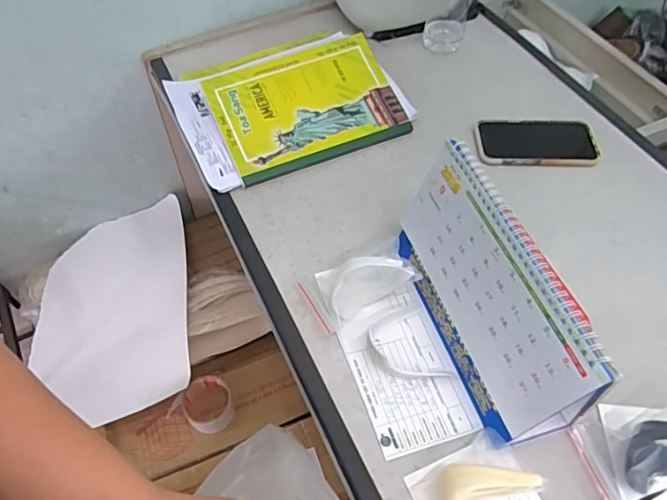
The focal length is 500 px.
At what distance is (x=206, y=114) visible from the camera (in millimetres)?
680

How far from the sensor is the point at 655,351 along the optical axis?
0.538m

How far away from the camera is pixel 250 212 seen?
0.621m

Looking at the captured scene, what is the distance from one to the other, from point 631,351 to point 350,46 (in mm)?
522

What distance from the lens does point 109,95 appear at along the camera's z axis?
797mm

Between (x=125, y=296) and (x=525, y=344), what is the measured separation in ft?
2.420

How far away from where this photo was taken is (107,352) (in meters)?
0.832

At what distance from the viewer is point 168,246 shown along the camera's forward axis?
3.191 feet

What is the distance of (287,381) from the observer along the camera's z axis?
881 mm

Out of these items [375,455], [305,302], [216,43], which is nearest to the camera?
[375,455]

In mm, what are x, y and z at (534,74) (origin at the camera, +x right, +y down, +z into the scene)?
(283, -250, 745)

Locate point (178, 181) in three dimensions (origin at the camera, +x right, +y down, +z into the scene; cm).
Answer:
(-31.7, -14.0, 100.9)

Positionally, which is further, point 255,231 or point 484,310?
point 255,231

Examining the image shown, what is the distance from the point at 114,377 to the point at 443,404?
1.797 feet

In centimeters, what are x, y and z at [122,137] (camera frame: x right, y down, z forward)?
(-37.6, -20.1, 86.8)

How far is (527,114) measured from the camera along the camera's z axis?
2.387ft

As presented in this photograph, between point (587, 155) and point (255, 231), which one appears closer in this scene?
point (255, 231)

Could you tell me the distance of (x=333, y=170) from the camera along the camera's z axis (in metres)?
0.670

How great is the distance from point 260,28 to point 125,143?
311 mm

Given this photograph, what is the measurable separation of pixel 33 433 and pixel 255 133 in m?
0.472

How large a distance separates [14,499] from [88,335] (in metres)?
0.659

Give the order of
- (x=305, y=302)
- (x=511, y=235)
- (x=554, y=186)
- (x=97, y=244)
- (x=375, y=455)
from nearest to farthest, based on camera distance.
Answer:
(x=511, y=235) → (x=375, y=455) → (x=305, y=302) → (x=554, y=186) → (x=97, y=244)

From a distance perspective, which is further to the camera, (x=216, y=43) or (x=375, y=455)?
(x=216, y=43)
